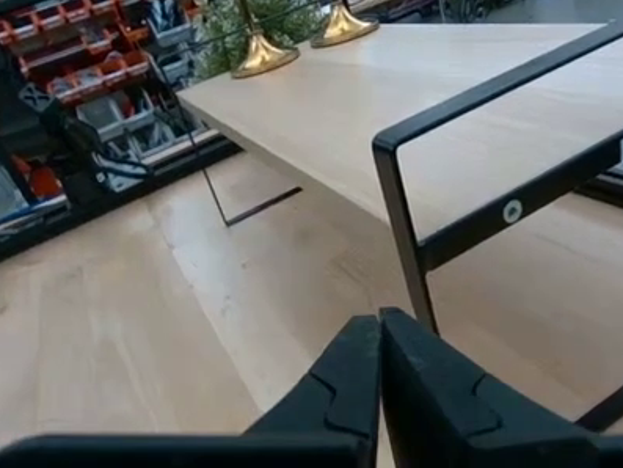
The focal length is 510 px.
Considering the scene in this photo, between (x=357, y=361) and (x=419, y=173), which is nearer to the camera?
(x=357, y=361)

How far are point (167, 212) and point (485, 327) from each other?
45.2cm

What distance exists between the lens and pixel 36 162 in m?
0.67

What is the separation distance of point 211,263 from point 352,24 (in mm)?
260

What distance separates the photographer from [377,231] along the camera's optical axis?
160mm

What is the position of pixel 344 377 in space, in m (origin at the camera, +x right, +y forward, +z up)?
(0.005, 0.071, -0.020)

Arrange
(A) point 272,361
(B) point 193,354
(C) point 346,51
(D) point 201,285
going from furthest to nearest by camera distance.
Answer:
(D) point 201,285 → (C) point 346,51 → (B) point 193,354 → (A) point 272,361

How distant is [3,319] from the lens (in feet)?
1.72

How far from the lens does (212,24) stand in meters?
0.62

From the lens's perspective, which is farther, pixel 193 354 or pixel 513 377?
pixel 193 354

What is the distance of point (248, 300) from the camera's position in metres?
0.41

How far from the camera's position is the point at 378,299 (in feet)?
1.19

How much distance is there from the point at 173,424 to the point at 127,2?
7.821 feet

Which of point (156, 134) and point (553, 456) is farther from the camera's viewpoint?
point (156, 134)

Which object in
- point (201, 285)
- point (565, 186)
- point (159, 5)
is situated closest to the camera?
point (565, 186)

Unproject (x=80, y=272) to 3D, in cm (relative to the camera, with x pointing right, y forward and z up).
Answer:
(-25.7, 57.0, -4.3)

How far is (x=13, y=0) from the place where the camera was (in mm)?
2055

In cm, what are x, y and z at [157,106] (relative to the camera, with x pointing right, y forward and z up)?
(-73.6, 245.2, 61.3)

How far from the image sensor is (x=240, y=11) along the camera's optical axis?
0.60 meters

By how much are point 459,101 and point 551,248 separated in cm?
25.8

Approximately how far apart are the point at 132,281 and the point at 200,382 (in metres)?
0.20

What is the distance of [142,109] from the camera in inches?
96.21

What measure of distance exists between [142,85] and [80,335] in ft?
7.26
